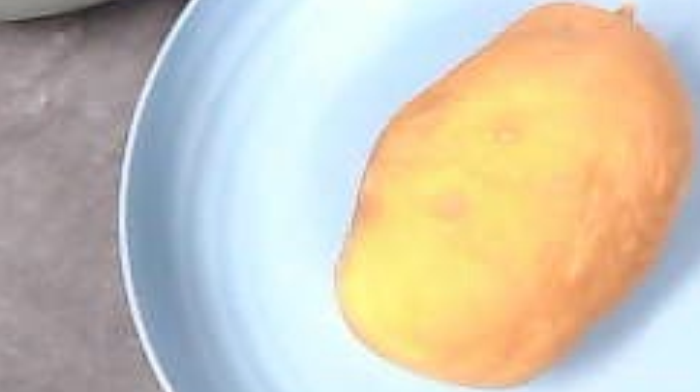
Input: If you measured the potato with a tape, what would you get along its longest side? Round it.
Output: 4 in
